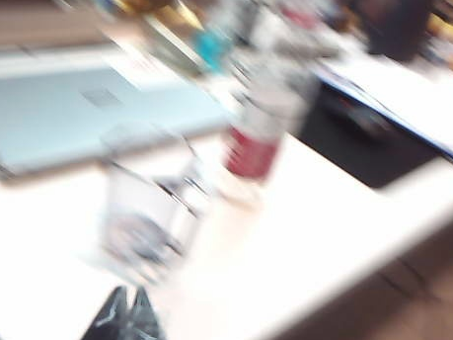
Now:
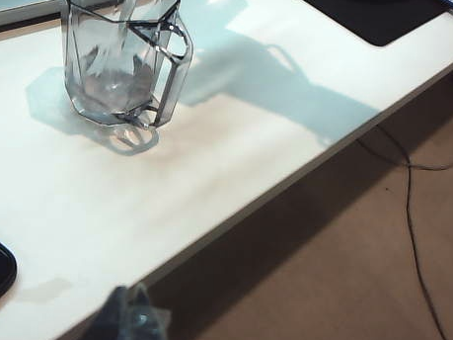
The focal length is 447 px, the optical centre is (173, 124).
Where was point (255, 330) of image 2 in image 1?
out of view
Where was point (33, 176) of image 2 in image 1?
[69, 311]
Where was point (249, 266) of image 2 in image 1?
out of view
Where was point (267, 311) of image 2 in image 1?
out of view
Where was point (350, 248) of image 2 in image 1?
out of view
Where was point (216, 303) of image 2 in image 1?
out of view
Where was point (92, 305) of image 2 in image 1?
out of view
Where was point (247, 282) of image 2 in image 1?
out of view
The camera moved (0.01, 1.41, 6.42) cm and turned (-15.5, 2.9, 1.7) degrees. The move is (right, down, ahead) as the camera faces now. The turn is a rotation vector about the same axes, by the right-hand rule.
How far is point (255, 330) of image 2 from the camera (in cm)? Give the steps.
In image 1: out of view, so can't triangulate
Depth by eye ~ 106.5 cm
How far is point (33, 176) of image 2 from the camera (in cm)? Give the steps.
In image 1: (69, 311)
Lens distortion: small
With the camera's turn undone = (69, 311) rotated by (15.5, -2.9, -1.7) degrees = (57, 185)
Disparity in x = 57 - 33 = 24 px
Pixels from centre = 57 - 173 = -116 px
Depth = (focal length * move right - pixels from centre * move ahead) / disparity = (447 * 0.01 - (-116) * 6.42) / 24 = (4.47 - (-744.72)) / 24 = 749.19 / 24 = 31.2 cm
